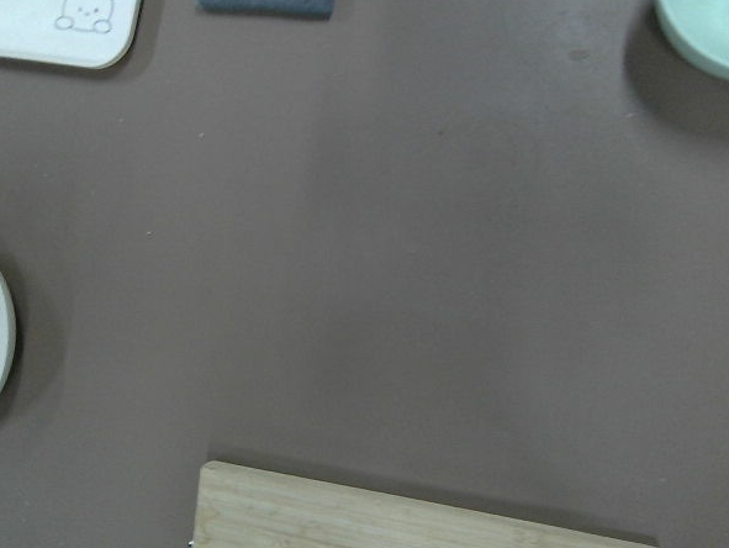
### Quick one: depth of the spot at pixel 136,412?
47.5 centimetres

### Quick one: depth of the spot at pixel 432,520?
40.0 centimetres

### Quick one: depth of the spot at pixel 433,483?
41.8 centimetres

### Quick one: depth of the spot at pixel 597,536?
38.4 centimetres

### Quick one: depth of the spot at pixel 130,298?
48.3 centimetres

### Quick one: depth of the spot at pixel 624,107?
40.6 centimetres

